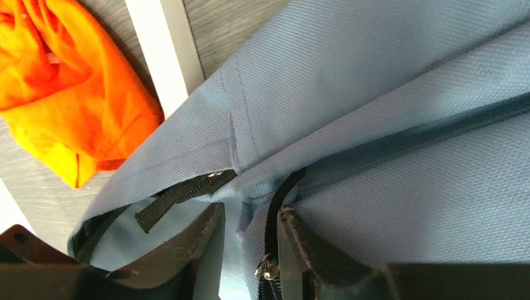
The black strap at x=179, y=197 closer than 30 centimetres to the lens? (yes/no)
yes

Which is the closer of the two, the spot at pixel x=248, y=213 or the spot at pixel x=337, y=196?
the spot at pixel x=337, y=196

The spot at pixel x=135, y=188 to the black strap at x=179, y=197, how far?
approx. 3.0 centimetres

camera to the spot at pixel x=405, y=27 distance pls
approx. 12.0 centimetres

Find the distance between the spot at pixel x=93, y=203 and the camera.
approx. 20.7 centimetres

9 centimetres: is the spot at pixel x=135, y=188 farther than that from the camera? (yes/no)
yes

